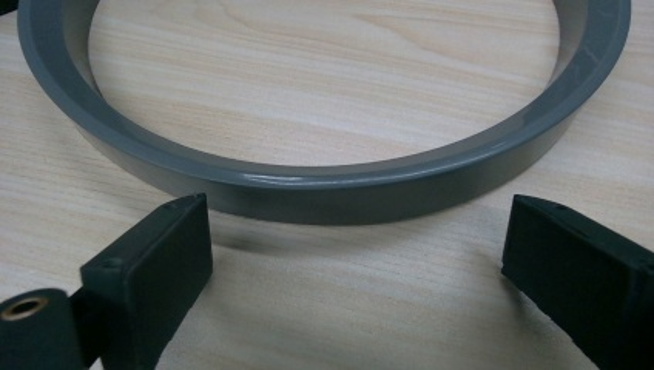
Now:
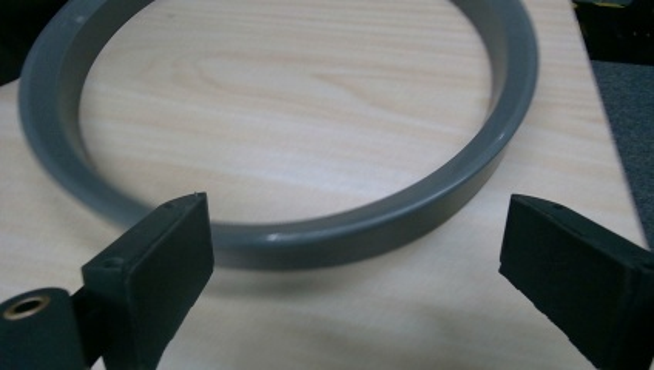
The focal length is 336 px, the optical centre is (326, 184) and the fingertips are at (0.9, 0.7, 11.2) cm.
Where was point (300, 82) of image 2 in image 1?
[340, 23]
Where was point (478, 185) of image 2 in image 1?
[552, 141]
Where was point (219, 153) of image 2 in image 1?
[251, 94]
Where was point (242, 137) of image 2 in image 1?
[276, 78]
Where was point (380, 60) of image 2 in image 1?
[431, 3]
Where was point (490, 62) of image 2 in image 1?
[556, 7]
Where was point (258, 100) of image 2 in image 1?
[293, 41]
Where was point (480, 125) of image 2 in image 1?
[551, 76]
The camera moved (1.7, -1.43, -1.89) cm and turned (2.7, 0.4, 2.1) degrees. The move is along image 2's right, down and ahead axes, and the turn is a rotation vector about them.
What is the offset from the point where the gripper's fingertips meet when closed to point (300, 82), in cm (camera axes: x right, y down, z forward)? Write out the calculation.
Match in image 1: (340, 23)
Lens distortion: small
With the camera's turn undone = (340, 23) rotated by (-2.7, -0.4, -2.1) degrees = (332, 42)
Shift in y = 42 - 82 = -40 px
Pixels from centre = 42 - 184 = -142 px
Depth = (focal length × move down - pixels from centre × move ahead) / shift = (336 × (-1.43) - (-142) × (-1.89)) / (-40) = (-480.48 - 268.38) / (-40) = -748.86 / (-40) = 18.7 cm
Right of the camera = (x - centre x) × depth / focal length = (300 - 326) × 18.7 / 336 = -1.4 cm
Down from the camera = (y - centre y) × depth / focal length = (82 - 184) × 18.7 / 336 = -5.7 cm
Offset = (right, down, depth) - fingertips = (-1.4, -5.7, 18.7) - (0.9, 0.7, 11.2) = (-2.3, -6.4, 7.5) cm
Would closing now pinch that exact spot? no
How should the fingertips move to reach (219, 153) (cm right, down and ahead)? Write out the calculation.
Match in image 1: (251, 94)
Lens distortion: small
With the camera's turn undone = (251, 94) rotated by (-2.7, -0.4, -2.1) degrees = (246, 113)
Shift in y = 113 - 153 = -40 px
Pixels from centre = 113 - 184 = -71 px
Depth = (focal length × move down - pixels from centre × move ahead) / shift = (336 × (-1.43) - (-71) × (-1.89)) / (-40) = (-480.48 - 134.19) / (-40) = -614.67 / (-40) = 15.4 cm
Right of the camera = (x - centre x) × depth / focal length = (219 - 326) × 15.4 / 336 = -4.9 cm
Down from the camera = (y - centre y) × depth / focal length = (153 - 184) × 15.4 / 336 = -1.4 cm
Offset = (right, down, depth) - fingertips = (-4.9, -1.4, 15.4) - (0.9, 0.7, 11.2) = (-5.8, -2.1, 4.2) cm
Would closing now pinch that exact spot? no
